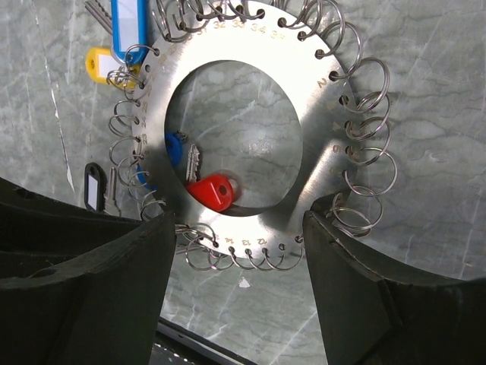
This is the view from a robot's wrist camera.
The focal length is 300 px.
Input: If the red-headed key at pixel x=213, y=192 and the blue-headed key at pixel x=129, y=13 exchange spots in this image, where does the blue-headed key at pixel x=129, y=13 sit relative to the red-headed key at pixel x=213, y=192, right or left?
Output: Right.
Input: In the camera image, does the blue-headed key at pixel x=129, y=13 fail to be on the gripper's left?
Output: No.
